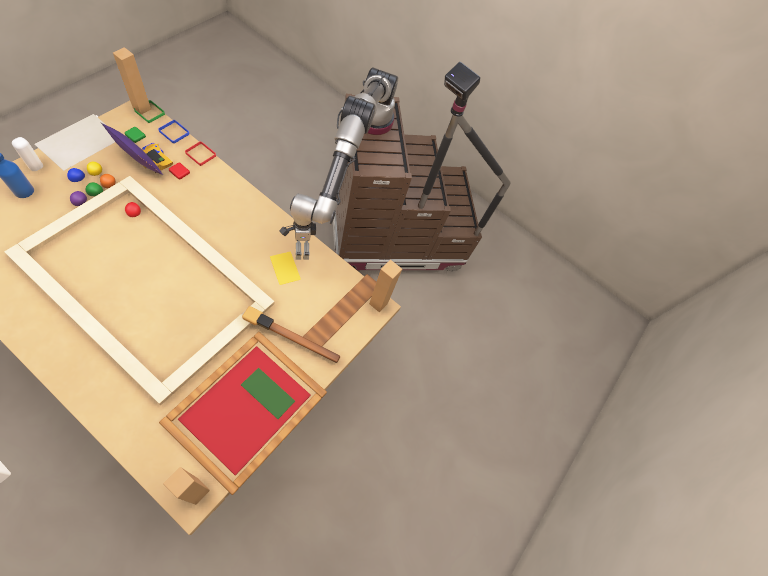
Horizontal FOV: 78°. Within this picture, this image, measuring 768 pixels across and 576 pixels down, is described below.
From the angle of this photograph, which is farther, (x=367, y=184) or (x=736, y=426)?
(x=367, y=184)

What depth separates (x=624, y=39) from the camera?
6.780 feet

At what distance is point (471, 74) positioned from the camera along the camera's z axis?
5.263 ft

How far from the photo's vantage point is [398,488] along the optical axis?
2.28m

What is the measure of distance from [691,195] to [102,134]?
2.74m

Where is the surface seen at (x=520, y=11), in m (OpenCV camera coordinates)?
(0.655, -1.328, 2.270)

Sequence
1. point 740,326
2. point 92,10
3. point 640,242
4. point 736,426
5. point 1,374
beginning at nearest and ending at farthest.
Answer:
point 736,426 → point 740,326 → point 1,374 → point 640,242 → point 92,10

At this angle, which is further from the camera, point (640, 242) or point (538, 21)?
point (640, 242)

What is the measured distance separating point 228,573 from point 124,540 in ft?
1.50

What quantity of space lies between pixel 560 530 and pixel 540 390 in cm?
75.6

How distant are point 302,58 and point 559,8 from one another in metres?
1.97

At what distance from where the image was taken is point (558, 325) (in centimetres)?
286.3

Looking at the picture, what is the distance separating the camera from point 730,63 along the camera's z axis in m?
1.88

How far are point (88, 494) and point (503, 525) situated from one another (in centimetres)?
188.8

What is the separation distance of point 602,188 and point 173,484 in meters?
2.47

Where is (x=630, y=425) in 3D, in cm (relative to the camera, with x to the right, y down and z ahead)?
(115.3, 64.3, 221.0)

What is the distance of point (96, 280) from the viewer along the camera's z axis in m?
1.73

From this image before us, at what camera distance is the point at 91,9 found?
286.8 cm

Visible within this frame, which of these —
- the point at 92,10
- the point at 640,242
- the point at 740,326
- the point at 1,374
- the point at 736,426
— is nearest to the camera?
the point at 736,426

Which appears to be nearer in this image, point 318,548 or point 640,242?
point 318,548

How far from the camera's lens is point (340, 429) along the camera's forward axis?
235.6 cm

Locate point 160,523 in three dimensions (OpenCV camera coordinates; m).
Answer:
(-0.966, 1.018, 2.042)

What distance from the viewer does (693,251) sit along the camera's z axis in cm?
250.3
